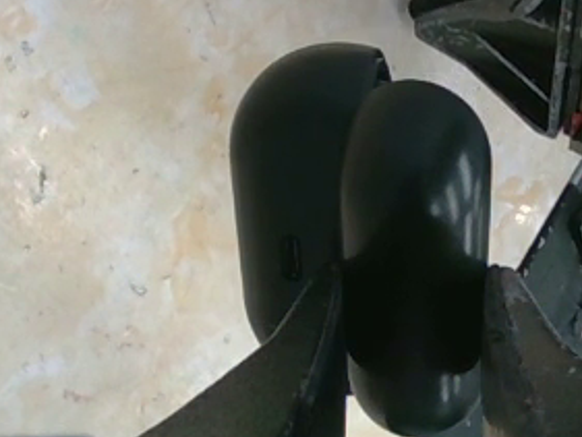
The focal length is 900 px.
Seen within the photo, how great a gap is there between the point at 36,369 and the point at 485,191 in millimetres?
196

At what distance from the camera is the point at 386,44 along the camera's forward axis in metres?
0.395

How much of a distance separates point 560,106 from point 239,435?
28.4 centimetres

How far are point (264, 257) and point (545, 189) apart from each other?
38.4cm

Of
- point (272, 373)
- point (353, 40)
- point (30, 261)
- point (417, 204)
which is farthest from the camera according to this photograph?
point (353, 40)

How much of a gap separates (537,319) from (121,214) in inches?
8.19

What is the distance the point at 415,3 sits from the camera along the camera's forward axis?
0.396m

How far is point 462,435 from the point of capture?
46.9 centimetres

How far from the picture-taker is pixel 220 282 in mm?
340

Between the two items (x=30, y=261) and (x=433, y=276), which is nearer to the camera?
(x=433, y=276)

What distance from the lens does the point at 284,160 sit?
0.150m

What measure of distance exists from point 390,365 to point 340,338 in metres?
0.019

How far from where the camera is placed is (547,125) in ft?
1.163

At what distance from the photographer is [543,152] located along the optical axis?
508mm

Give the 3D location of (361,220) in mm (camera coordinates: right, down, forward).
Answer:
(11, 0, 131)

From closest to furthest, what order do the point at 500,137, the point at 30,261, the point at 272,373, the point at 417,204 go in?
the point at 272,373, the point at 417,204, the point at 30,261, the point at 500,137

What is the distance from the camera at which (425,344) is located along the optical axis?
0.446ft

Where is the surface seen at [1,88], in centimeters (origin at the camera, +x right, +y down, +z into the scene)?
(-8.3, -3.8, 27.2)

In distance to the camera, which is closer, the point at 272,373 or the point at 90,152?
the point at 272,373

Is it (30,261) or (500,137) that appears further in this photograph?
(500,137)

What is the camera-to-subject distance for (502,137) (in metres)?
0.473

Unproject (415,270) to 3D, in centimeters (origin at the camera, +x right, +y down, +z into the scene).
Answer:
(1.9, 0.8, 13.1)

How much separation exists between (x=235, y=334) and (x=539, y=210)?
235 millimetres
